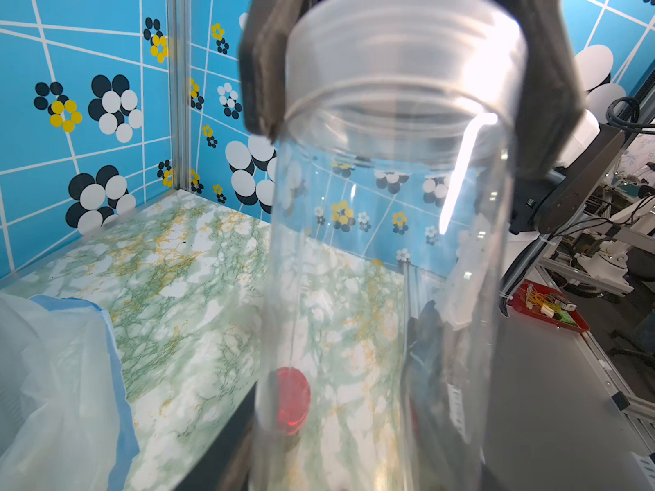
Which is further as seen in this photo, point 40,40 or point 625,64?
point 625,64

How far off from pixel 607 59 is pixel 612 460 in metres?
0.751

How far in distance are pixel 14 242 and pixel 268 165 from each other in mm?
528

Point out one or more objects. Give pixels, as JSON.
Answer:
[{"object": "tall jar", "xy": [388, 255]}]

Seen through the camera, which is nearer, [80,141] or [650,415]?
[80,141]

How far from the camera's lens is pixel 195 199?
0.826 meters

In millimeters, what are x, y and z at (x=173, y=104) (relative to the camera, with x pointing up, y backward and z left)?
(360, -739, 416)

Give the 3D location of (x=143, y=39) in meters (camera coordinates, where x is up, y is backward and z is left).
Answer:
(0.429, -0.596, 0.408)

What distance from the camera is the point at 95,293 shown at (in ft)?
1.686

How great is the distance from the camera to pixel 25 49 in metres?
0.426

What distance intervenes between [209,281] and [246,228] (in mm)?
217

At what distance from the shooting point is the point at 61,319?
230mm

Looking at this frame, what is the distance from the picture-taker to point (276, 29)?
59 millimetres

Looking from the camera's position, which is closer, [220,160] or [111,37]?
[111,37]

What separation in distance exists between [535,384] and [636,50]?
0.692 m

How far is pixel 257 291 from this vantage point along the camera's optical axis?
0.620 m

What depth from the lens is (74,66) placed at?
19.51 inches

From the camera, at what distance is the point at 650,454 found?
0.551 metres
